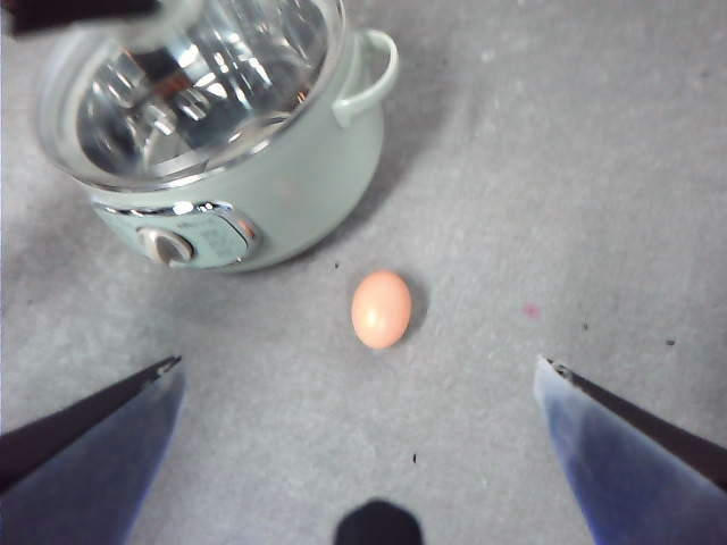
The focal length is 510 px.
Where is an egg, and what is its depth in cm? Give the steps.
Location: (379, 309)
Opposite edges: (373, 349), (389, 271)
Size in the image = √((389 − 373)² + (349 − 271)²) = 80 px
Actual size ≈ 5.8 cm
Distance = focal length × actual size ÷ size in the image = 510 × 5.8 ÷ 80 = 37.0 cm
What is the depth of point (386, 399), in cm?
36.7
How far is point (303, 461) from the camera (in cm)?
36.1
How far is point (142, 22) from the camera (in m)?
0.34
